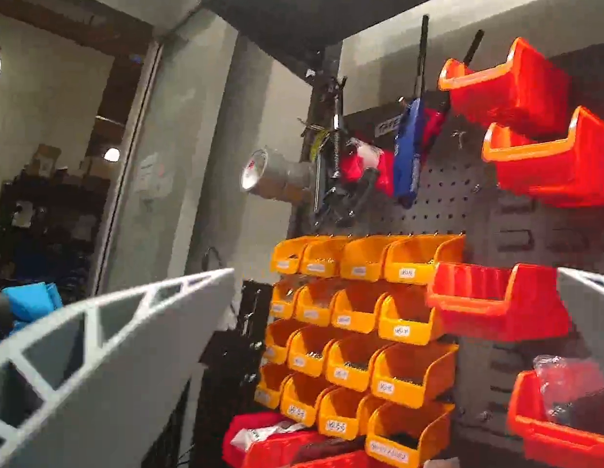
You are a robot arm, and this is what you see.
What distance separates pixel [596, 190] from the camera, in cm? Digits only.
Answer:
43
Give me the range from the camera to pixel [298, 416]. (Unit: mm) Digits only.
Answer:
769
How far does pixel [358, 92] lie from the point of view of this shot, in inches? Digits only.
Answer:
44
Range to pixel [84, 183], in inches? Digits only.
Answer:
173
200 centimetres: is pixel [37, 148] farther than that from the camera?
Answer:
Yes
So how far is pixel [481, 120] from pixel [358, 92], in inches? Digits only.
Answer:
24
